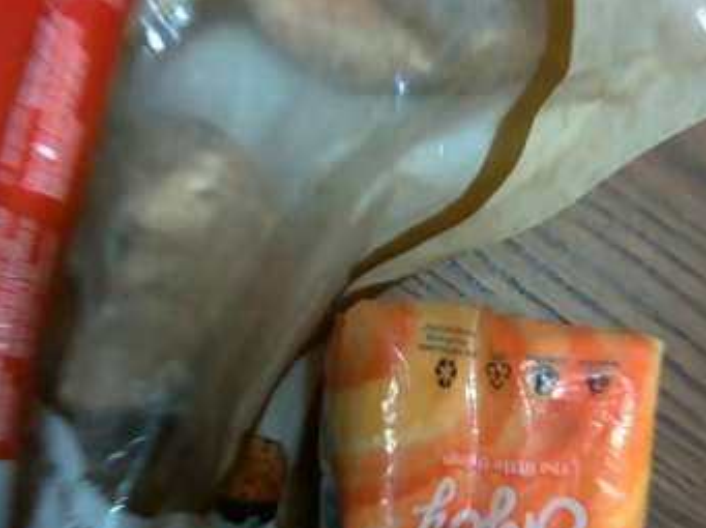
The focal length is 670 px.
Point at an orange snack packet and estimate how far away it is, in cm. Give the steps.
Location: (491, 406)
Endpoints: (332, 503), (645, 509)
Apparent span = sqrt((645 - 332)^2 + (509 - 503)^2) = 313 px
Physical span: about 4.9 cm
Distance = focal length * physical span / apparent span = 670 * 4.9 / 313 = 10.5 cm
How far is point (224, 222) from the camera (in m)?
0.10
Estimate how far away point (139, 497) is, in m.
0.09
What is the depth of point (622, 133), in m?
0.12
